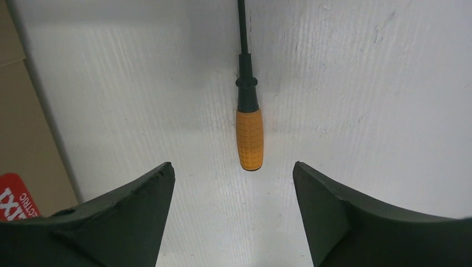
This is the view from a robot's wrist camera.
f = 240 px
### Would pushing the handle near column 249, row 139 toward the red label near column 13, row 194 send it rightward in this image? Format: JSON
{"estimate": "no"}

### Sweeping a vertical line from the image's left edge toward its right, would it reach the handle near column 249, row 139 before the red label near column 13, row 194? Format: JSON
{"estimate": "no"}

